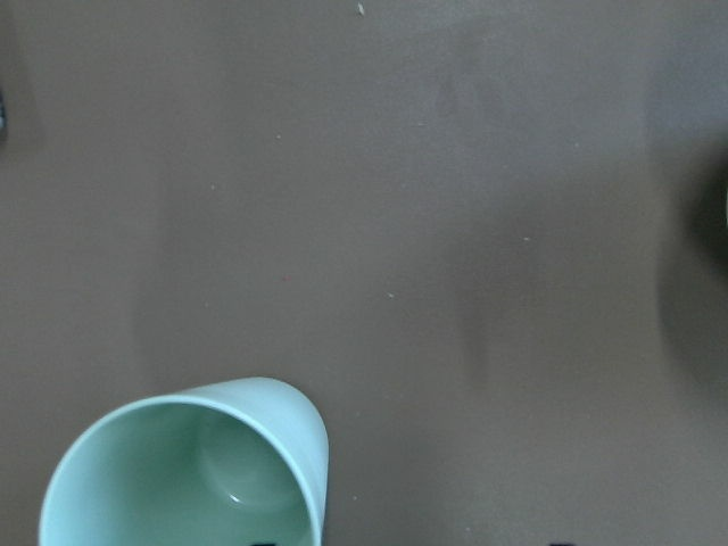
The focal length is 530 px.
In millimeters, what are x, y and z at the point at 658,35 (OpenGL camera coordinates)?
(117, 95, -210)

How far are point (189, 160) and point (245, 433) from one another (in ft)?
0.388

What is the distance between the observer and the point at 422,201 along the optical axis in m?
0.217

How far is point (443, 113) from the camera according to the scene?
21.7 centimetres

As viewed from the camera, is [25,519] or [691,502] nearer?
[691,502]

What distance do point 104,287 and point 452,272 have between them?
0.149m

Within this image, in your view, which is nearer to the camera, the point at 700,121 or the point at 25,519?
the point at 700,121

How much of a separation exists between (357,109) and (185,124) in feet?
0.242

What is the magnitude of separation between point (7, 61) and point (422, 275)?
20.6cm

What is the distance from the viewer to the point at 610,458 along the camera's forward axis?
0.691ft

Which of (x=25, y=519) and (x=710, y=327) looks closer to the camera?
(x=710, y=327)

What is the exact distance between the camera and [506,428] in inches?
8.41

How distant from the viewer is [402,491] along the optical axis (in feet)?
0.711

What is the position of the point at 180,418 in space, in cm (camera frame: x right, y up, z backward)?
(-7.3, -5.8, -20.7)

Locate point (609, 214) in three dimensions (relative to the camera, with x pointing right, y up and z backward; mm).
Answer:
(98, 23, -211)

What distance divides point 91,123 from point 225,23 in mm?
73

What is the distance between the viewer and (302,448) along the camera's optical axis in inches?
6.59

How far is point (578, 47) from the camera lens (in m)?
0.213

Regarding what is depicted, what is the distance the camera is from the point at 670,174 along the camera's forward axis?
0.686 ft

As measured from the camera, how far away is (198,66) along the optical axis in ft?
0.738

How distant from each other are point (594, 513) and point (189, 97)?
0.788ft
